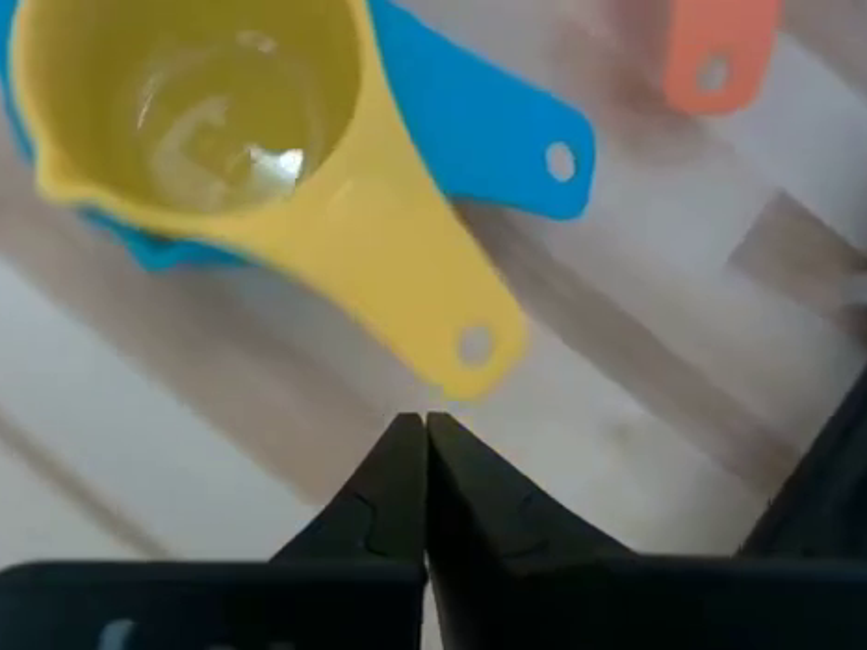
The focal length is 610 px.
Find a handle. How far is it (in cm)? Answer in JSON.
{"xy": [715, 49], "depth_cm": 17.6}
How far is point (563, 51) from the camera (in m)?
0.201
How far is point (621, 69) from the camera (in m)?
0.202
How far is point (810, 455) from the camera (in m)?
0.191
